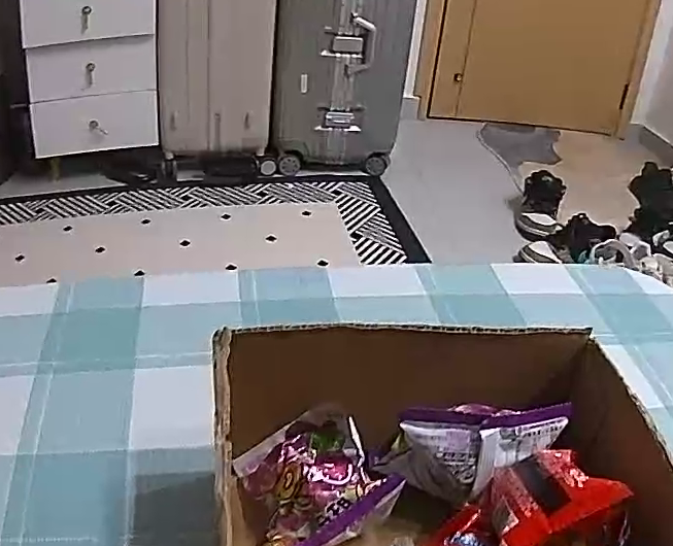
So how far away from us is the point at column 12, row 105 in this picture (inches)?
~72.3in.

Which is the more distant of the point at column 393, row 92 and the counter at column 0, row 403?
The point at column 393, row 92.

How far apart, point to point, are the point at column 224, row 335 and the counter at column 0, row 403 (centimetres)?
~23.2cm.

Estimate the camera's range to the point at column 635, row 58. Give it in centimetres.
~253.8cm.

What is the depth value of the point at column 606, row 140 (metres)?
~2.740m.

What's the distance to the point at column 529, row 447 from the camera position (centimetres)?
~34.0cm.

